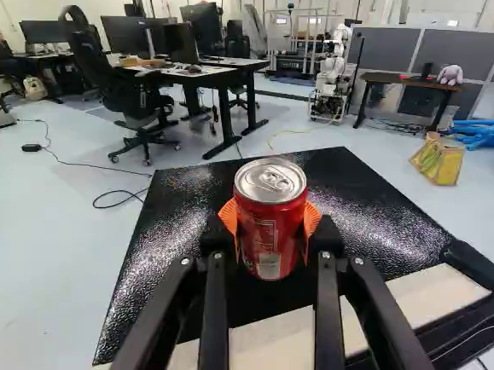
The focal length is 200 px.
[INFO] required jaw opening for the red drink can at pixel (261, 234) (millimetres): 50
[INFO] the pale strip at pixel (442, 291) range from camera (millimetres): 235
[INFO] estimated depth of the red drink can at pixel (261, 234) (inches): 6.3
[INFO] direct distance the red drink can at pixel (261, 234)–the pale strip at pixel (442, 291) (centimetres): 24.0
